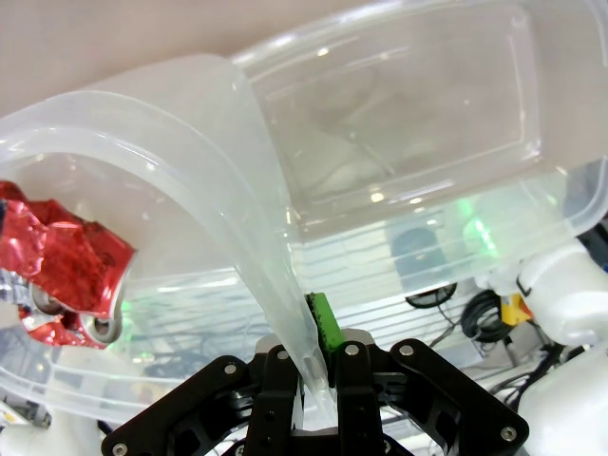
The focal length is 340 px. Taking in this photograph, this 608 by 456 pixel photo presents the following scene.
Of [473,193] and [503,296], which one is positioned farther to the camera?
[503,296]

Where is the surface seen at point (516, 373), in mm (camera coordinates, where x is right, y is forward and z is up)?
(471, 622, -308)

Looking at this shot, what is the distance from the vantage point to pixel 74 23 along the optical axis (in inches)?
8.36

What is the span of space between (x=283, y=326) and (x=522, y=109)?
0.31m

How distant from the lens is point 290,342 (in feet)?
0.35

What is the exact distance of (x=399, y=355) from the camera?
10.3 cm

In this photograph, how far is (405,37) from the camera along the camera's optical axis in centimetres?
23.8

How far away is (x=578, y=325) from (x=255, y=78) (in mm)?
425

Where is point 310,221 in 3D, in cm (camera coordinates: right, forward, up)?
(0.6, 34.0, 1.3)

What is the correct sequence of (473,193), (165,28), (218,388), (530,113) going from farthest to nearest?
(473,193) > (530,113) > (165,28) > (218,388)

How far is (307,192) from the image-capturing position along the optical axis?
1.054 ft

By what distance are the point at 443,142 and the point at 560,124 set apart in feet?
0.47

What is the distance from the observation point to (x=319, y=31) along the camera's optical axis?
237mm

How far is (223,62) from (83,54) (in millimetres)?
135

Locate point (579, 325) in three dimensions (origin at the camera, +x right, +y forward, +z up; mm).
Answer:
(317, 296, -104)

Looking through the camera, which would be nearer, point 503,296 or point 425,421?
point 425,421

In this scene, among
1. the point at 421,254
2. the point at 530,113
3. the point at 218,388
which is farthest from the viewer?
the point at 421,254

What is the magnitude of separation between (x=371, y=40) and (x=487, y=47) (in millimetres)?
105

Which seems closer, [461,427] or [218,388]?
[461,427]

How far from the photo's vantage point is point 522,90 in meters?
0.26

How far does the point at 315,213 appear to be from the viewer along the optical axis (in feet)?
1.10

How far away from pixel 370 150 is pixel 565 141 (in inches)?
8.81

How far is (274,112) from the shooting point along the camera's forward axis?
0.905ft
